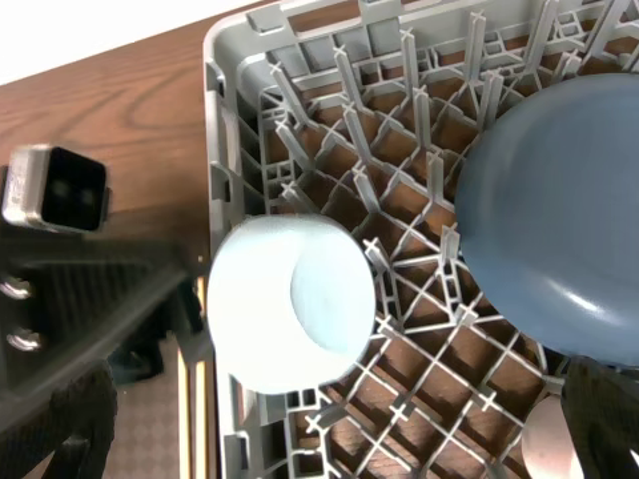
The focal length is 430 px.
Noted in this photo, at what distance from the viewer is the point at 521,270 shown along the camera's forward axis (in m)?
0.257

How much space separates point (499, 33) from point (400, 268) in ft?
0.759

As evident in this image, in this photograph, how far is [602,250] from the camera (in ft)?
0.788

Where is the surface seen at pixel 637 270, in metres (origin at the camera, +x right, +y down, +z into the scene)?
(0.180, 0.018, 0.233)

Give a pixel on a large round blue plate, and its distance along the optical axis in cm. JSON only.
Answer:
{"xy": [601, 212], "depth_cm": 24.4}

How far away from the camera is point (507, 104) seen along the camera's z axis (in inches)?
14.49

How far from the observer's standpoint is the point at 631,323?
0.759ft

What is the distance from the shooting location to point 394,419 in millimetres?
323

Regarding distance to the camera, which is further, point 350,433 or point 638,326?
point 350,433

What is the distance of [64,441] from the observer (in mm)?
78

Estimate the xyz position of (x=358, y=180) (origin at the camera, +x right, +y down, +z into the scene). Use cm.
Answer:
(2.8, -4.2, 30.6)

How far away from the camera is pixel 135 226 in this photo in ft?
1.468

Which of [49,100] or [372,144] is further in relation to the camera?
[49,100]

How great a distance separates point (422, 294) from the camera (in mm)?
337

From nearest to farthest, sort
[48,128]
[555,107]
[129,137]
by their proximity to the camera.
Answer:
1. [555,107]
2. [129,137]
3. [48,128]

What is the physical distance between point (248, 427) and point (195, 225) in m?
0.210

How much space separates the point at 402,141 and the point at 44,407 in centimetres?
36.0

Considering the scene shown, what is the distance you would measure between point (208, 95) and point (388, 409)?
11.27 inches
